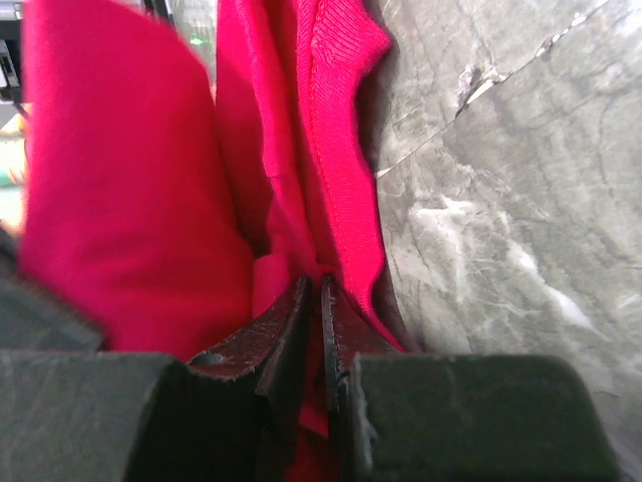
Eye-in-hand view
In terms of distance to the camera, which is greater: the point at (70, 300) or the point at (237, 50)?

point at (237, 50)

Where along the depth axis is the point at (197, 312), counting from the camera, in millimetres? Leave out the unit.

123

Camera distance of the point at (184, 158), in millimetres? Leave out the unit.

137

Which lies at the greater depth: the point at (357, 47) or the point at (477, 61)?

point at (357, 47)

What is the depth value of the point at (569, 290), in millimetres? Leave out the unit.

64

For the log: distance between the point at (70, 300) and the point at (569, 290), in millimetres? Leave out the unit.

115

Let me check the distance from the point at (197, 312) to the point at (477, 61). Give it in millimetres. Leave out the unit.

102

